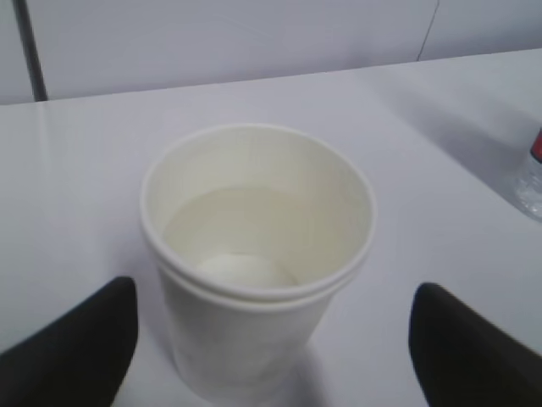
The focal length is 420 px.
Are the camera and the point at (389, 387) separated by more than 10 centimeters?
Options: Yes | No
Yes
Which is the more distant of the point at (242, 280) and the point at (377, 59)?
Options: the point at (377, 59) | the point at (242, 280)
the point at (377, 59)
which one is more distant the point at (179, 17) or the point at (130, 179)
Options: the point at (130, 179) | the point at (179, 17)
the point at (179, 17)
camera to the point at (86, 239) distance pls
Options: 20.5 centimeters | 37.6 centimeters
20.5 centimeters
Camera distance of the point at (244, 15)?
Options: 67.5 centimeters | 34.2 centimeters
34.2 centimeters
Next, the distance between the point at (130, 179) and the point at (242, 280).
Options: 4.2 centimeters | 2.8 centimeters | 6.4 centimeters | 9.7 centimeters
9.7 centimeters
